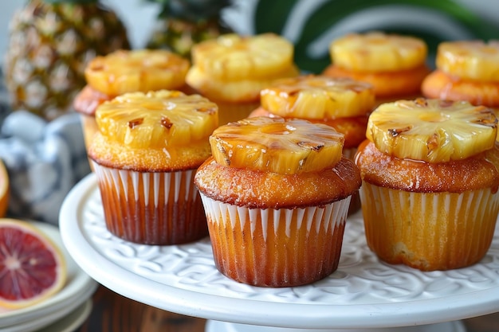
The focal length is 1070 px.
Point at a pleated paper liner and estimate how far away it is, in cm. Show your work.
Location: (151, 205)
Opposite edges: (100, 189), (206, 222)
Apparent size = √((206 − 100)² + (222 − 189)²) = 111 px
Real size ≈ 5.7 cm
Distance = focal length × real size / apparent size = 1070 × 5.7 / 111 = 54.9 cm
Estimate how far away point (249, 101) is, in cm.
64.3
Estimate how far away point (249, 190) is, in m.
0.481
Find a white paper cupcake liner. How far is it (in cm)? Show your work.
Location: (276, 241)
Opposite edges: (212, 241), (341, 243)
Apparent size = √((341 − 212)² + (243 − 241)²) = 129 px
Real size ≈ 6.0 cm
Distance = focal length × real size / apparent size = 1070 × 6.0 / 129 = 49.8 cm
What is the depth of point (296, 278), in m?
0.500
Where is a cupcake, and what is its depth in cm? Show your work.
Location: (276, 200)
Opposite edges: (276, 117), (277, 286)
Apparent size = √((277 − 276)² + (286 − 117)²) = 169 px
Real size ≈ 7.8 cm
Distance = focal length × real size / apparent size = 1070 × 7.8 / 169 = 49.4 cm
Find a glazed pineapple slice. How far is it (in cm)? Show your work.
Location: (277, 146)
Opposite edges: (210, 142), (342, 147)
Apparent size = √((342 − 210)² + (147 − 142)²) = 132 px
Real size ≈ 6.0 cm
Distance = focal length × real size / apparent size = 1070 × 6.0 / 132 = 48.6 cm
